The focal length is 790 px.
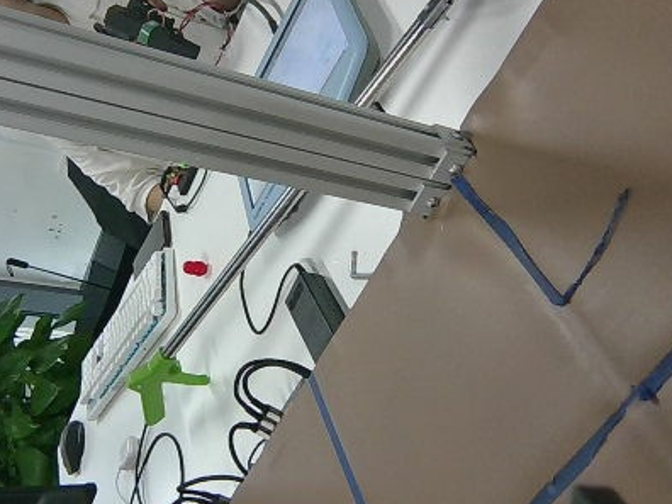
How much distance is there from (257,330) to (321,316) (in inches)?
7.69

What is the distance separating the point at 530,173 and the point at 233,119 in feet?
0.650

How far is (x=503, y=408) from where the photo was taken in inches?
20.64

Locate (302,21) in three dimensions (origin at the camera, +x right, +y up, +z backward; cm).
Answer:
(-4.0, 27.8, -94.1)

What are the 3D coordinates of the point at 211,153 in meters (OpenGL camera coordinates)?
(-0.079, 0.063, -0.497)

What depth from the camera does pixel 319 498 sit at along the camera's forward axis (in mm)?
686

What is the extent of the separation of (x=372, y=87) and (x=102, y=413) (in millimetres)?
971

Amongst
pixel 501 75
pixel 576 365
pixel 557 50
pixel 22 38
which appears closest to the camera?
pixel 22 38

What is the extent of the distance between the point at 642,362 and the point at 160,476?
90.9 centimetres

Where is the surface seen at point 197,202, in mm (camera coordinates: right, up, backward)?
(-219, 78, -1233)

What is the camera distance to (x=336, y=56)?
85.8 cm

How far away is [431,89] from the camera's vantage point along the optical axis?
29.89 inches

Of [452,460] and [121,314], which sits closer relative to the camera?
[452,460]

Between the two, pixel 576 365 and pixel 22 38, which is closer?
pixel 22 38

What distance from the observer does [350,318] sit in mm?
685

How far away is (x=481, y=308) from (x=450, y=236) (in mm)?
63

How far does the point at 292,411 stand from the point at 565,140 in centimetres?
37.2

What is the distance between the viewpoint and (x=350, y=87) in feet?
2.702

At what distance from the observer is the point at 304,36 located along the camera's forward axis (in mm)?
931

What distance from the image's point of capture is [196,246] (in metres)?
1.211

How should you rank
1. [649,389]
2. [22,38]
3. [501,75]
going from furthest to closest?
[501,75] > [649,389] > [22,38]

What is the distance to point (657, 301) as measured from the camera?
44.1cm

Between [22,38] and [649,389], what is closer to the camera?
[22,38]
